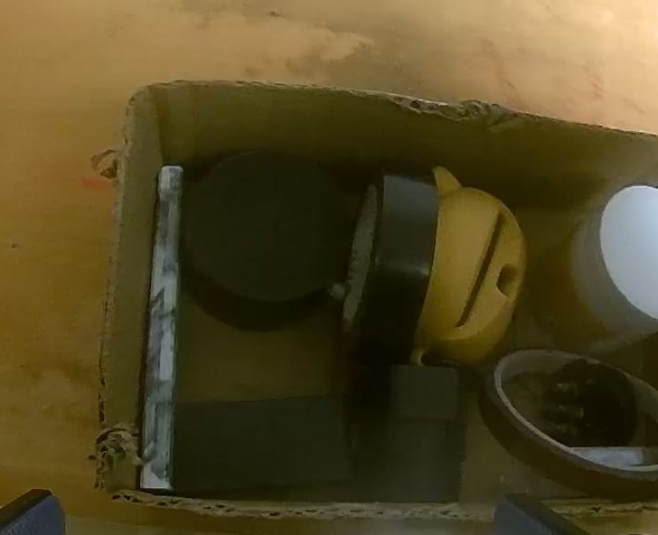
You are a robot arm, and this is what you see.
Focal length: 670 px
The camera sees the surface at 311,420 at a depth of 23.2 cm.
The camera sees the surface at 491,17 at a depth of 33.5 cm.
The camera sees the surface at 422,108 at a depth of 22.4 cm.
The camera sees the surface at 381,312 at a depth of 21.2 cm.
